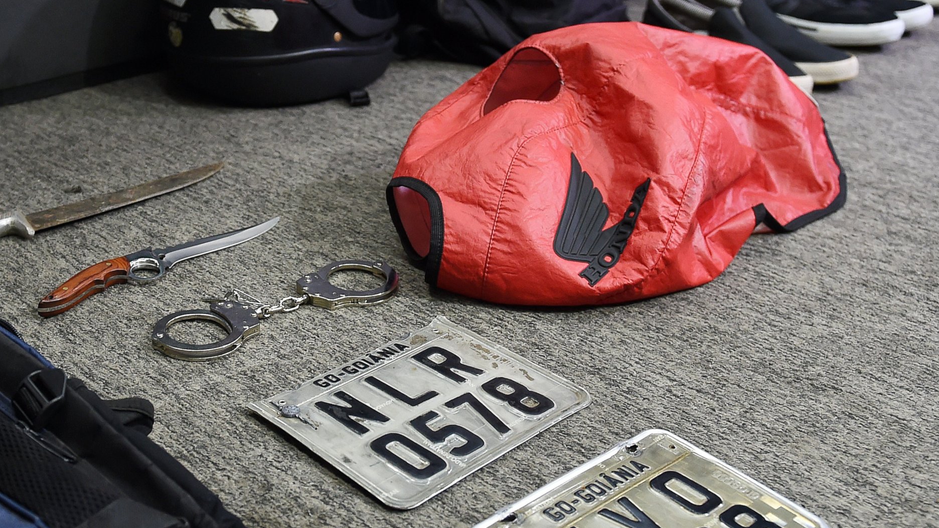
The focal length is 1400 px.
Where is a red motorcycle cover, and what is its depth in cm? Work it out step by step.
Location: (607, 168)
Edges: (392, 207), (825, 129)
Size in pixels = √((825 − 392)² + (207 − 129)²) = 440 px
Physical size ≈ 40.8 cm
Distance = focal length × physical size ÷ size in pixels = 1400 × 40.8 ÷ 440 = 129.8 cm
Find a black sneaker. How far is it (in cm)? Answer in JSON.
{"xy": [816, 6], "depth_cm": 195.3}
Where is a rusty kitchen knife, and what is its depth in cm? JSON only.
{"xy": [42, 216], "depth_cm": 139.9}
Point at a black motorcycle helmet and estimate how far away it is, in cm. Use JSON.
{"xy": [277, 1], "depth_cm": 163.7}
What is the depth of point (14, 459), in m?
0.952
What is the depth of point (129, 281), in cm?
131.5
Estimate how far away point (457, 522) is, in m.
1.047
